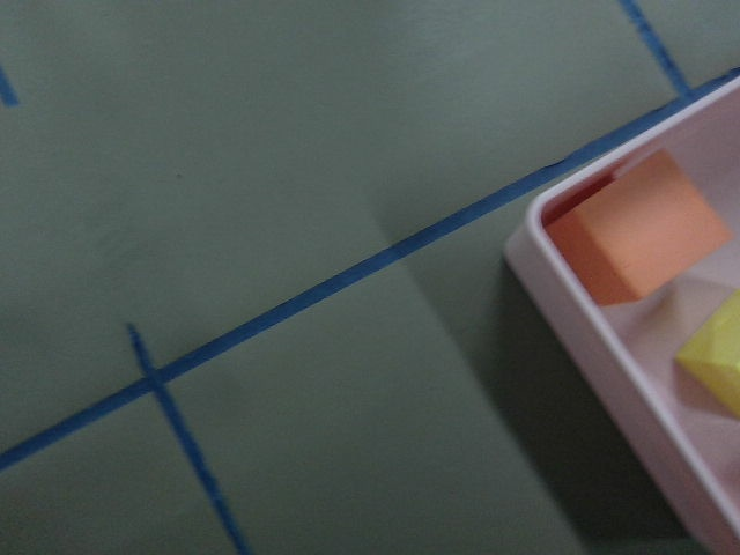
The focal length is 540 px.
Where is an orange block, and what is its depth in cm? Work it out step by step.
Position in the image: (636, 226)
Edges: (607, 185), (670, 278)
Apparent span = √((670 − 607)² + (278 − 185)²) = 112 px
Actual span ≈ 5.9 cm
Distance from the camera = focal length × actual span ÷ apparent span = 540 × 5.9 ÷ 112 = 28.4 cm
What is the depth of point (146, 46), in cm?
36.0
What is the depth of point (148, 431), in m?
0.34
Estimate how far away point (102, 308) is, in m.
0.35
